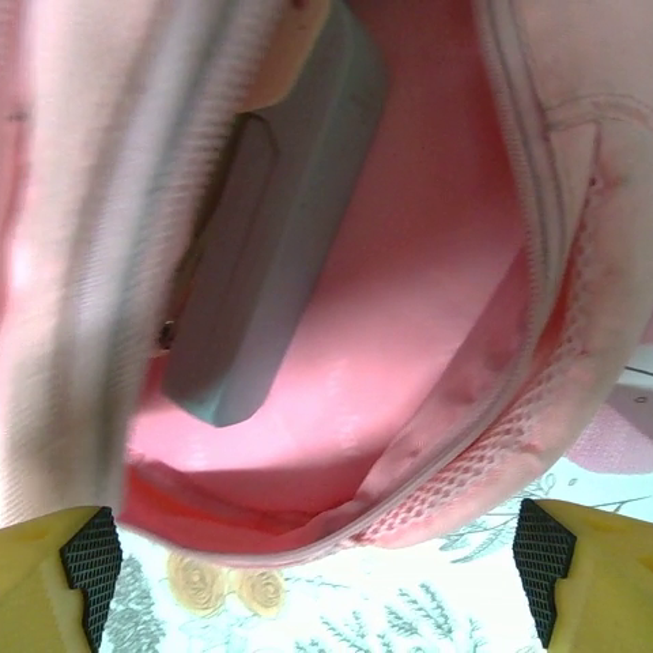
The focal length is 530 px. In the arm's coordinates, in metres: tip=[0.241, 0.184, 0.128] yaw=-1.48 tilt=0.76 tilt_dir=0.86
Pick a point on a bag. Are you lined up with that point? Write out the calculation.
Bag: pixel (483, 187)
Where the gripper would land if lowered straight down: (435, 472)
Error right in the picture ~ 0.008 m
Error up in the picture ~ 0.086 m
Picture right, in the arm's axes = (cos(yaw), sin(yaw)) = (cos(-1.48), sin(-1.48)) = (0.091, -0.996)
Picture up, in the arm's axes = (-sin(yaw), cos(yaw)) = (0.996, 0.091)
Move = error right * picture right + error up * picture up = 0.008 * (0.091, -0.996) + 0.086 * (0.996, 0.091) = (0.086, 0.000) m
Goal = tip + move = (0.241, 0.184) + (0.086, 0.000) = (0.327, 0.184) m
Length of the move = sqrt(0.086**2 + 0.000**2) = 0.086 m
Lined up (within 0.02 m)? 0.086 >= 0.02, so no
